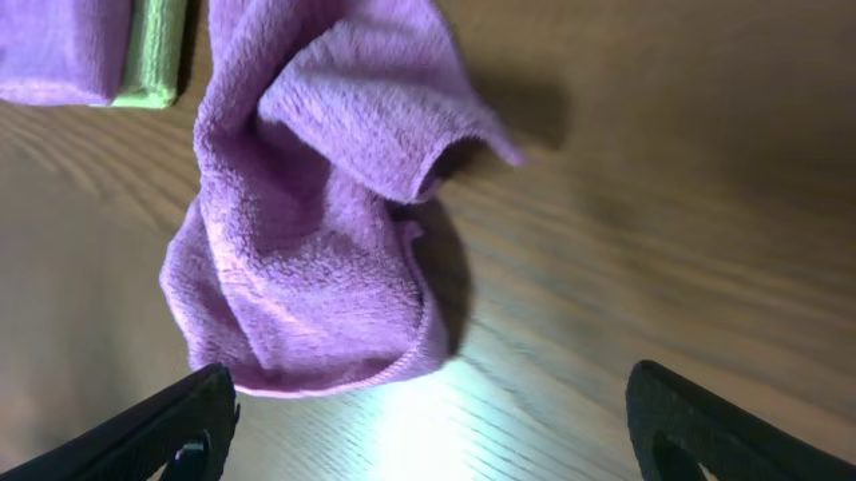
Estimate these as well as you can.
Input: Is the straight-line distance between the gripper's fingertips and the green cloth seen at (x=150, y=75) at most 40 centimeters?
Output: yes
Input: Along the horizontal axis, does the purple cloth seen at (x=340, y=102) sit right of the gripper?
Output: no
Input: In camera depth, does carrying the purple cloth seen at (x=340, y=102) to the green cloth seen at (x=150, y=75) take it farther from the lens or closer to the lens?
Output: farther
